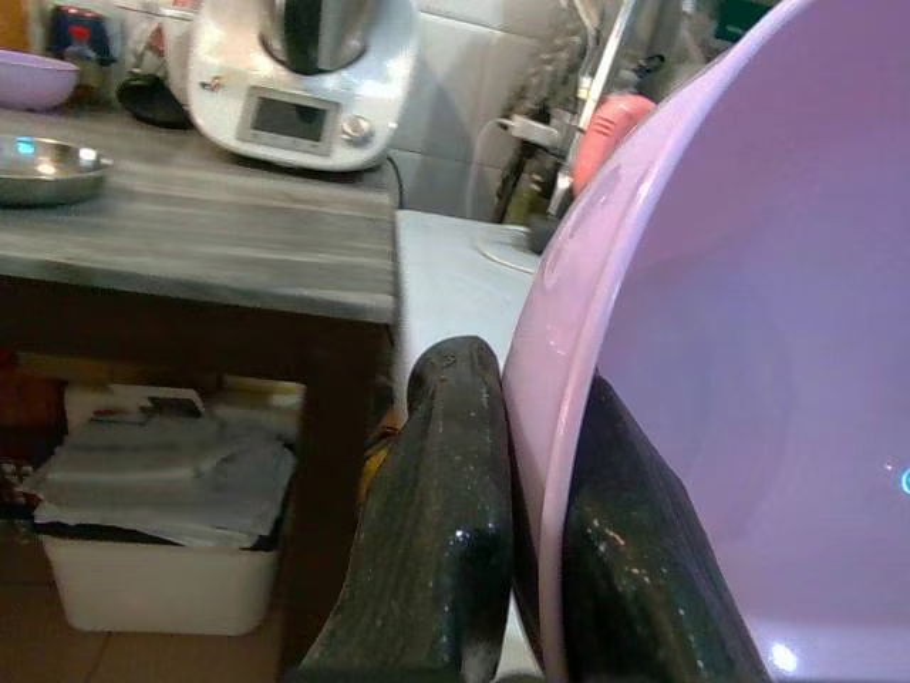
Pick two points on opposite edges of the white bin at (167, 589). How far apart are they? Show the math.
True size ≈ 31.7 cm
Edges: (56, 582), (268, 596)
Size in pixels = √((268 − 56)² + (596 − 582)²) = 212 px
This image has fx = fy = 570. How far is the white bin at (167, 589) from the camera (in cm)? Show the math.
Distance from the camera = focal length × true size / size in pixels = 570 × 31.7 / 212 = 85.2 cm
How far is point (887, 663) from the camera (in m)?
0.129
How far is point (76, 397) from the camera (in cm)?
95.3
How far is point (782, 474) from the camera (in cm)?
13.4
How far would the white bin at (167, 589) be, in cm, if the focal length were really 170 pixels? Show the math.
Distance from the camera = focal length × true size / size in pixels = 170 × 31.7 / 212 = 25.4 cm
